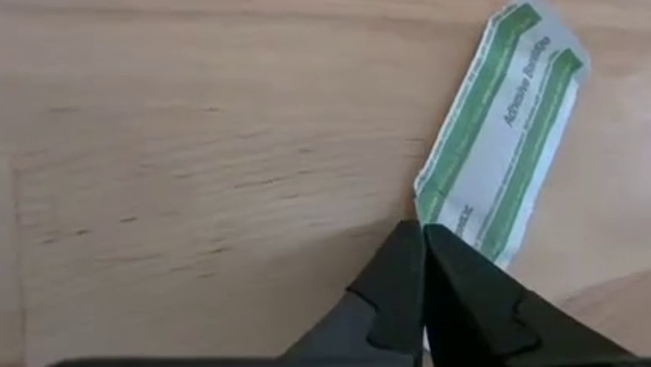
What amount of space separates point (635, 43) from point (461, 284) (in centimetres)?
11.2

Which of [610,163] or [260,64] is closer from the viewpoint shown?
[260,64]

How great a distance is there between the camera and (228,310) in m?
0.092

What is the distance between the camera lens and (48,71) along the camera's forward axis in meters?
0.081

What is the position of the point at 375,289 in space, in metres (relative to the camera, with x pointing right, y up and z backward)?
(0.007, -0.015, -0.074)

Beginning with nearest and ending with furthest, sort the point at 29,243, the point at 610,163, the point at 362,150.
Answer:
1. the point at 29,243
2. the point at 362,150
3. the point at 610,163

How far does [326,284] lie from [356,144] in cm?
2.8

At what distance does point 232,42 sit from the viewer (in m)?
0.093

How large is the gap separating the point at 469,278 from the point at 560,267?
0.062m

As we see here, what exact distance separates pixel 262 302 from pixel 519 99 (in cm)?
7.5

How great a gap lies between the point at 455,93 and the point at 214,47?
0.174ft

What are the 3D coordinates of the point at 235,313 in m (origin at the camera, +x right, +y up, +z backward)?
(-0.015, -0.022, -0.092)

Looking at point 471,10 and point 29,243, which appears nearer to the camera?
point 29,243

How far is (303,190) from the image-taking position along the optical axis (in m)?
0.098

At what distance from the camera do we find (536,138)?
12.1 cm

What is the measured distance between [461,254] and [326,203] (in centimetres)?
2.8

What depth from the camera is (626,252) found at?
13.6cm

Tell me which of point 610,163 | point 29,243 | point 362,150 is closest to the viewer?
point 29,243

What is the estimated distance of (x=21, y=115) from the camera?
8.0 centimetres

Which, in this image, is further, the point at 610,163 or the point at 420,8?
the point at 610,163

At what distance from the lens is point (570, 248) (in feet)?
0.416

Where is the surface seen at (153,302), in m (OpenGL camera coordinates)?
(-0.027, -0.019, -0.087)

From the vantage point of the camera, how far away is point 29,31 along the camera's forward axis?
8.0 centimetres
